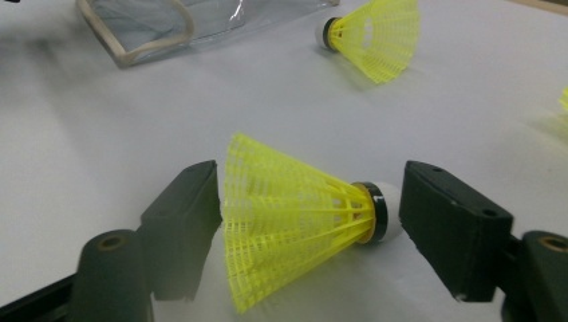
farther from camera (pixel [142, 59] vs pixel [442, 302])	pixel [142, 59]
range to pixel [516, 24]	0.284 m
pixel [529, 47] depth	0.254 m
camera depth of pixel [121, 205]	0.154 m
estimated depth of pixel [295, 234]	0.102 m
viewer distance to pixel [390, 71]	0.231 m
